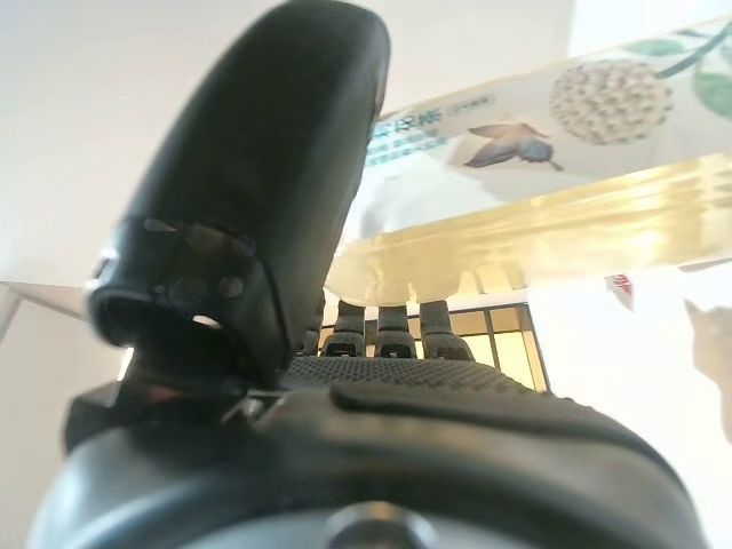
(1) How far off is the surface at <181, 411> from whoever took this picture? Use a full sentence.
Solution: The depth of the surface at <181, 411> is 5.2 cm.
